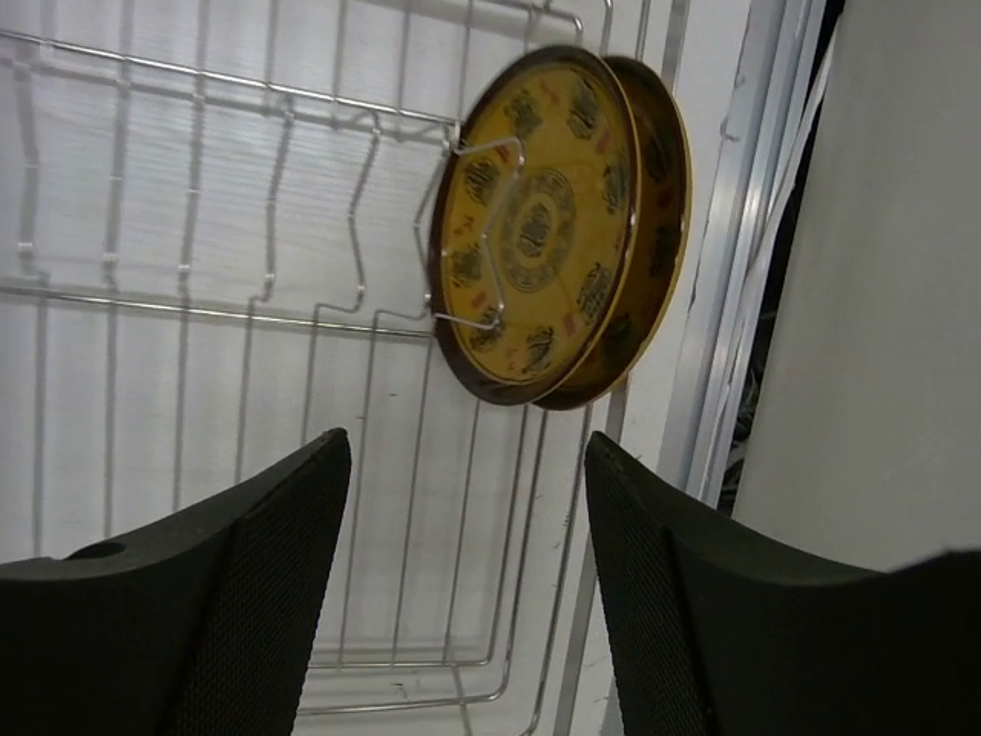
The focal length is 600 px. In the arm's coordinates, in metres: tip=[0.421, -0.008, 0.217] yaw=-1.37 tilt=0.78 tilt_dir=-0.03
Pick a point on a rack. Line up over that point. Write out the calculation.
Rack: at (147, 221)
Going straight down, the gripper lands at: (402, 360)
Offset right in the picture ≈ -0.126 m
Offset up in the picture ≈ 0.072 m
Picture right, in the arm's axes = (cos(yaw), sin(yaw)) = (cos(-1.37), sin(-1.37)) = (0.199, -0.980)
Picture up, in the arm's axes = (-sin(yaw), cos(yaw)) = (0.980, 0.199)
Move = offset right * picture right + offset up * picture up = -0.126 * (0.199, -0.980) + 0.072 * (0.980, 0.199) = (0.045, 0.138) m
Target = tip + move = (0.421, -0.008) + (0.045, 0.138) = (0.466, 0.130) m
Length of the move = sqrt(0.045^2 + 0.138^2) = 0.145 m
Lined up already (within 0.02 m)? 0.145 >= 0.02, so no
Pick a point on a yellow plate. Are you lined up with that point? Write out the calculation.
Yellow plate: at (560, 230)
Going straight down, the gripper lands at: (402, 360)
Offset right in the picture ≈ 0.058 m
Offset up in the picture ≈ 0.064 m
Picture right, in the arm's axes = (cos(yaw), sin(yaw)) = (cos(-1.37), sin(-1.37)) = (0.199, -0.980)
Picture up, in the arm's axes = (-sin(yaw), cos(yaw)) = (0.980, 0.199)
Move = offset right * picture right + offset up * picture up = 0.058 * (0.199, -0.980) + 0.064 * (0.980, 0.199) = (0.074, -0.044) m
Target = tip + move = (0.421, -0.008) + (0.074, -0.044) = (0.495, -0.052) m
Length of the move = sqrt(0.074^2 + (-0.044)^2) = 0.086 m
Lined up (within 0.02 m)? 0.086 >= 0.02, so no
